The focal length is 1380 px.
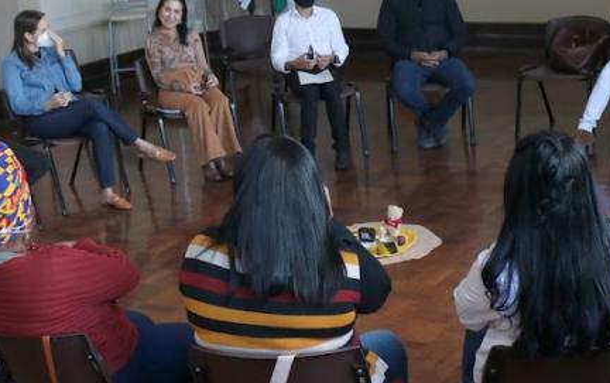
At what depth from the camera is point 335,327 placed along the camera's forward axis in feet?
10.9

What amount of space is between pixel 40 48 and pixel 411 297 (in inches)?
116

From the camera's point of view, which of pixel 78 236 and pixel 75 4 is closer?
pixel 78 236

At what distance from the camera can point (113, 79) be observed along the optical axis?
1060 cm

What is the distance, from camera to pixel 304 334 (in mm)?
3309

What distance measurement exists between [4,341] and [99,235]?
10.5 ft

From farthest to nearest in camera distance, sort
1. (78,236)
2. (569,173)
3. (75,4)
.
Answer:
(75,4), (78,236), (569,173)

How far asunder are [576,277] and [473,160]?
4.45 meters

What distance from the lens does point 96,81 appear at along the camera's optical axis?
1076cm

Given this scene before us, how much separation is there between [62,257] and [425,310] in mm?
2048

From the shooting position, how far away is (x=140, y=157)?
831 centimetres

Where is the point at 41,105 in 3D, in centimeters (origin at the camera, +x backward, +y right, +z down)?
(-739, -140, -46)

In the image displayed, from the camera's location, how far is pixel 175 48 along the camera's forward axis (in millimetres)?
7909

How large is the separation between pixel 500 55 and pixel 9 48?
375cm

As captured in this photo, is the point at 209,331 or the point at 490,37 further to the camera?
the point at 490,37

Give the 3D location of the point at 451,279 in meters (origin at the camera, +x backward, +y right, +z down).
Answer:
(-5.71, 0.61, 0.36)

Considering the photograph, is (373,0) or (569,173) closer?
(569,173)

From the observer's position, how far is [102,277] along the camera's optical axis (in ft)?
12.1

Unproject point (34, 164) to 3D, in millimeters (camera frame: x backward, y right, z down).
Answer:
(-6795, -1319, -130)

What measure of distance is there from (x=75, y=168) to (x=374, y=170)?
5.54ft

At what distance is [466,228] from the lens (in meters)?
6.42

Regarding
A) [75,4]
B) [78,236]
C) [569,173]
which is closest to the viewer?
[569,173]

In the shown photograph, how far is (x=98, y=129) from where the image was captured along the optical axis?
290 inches
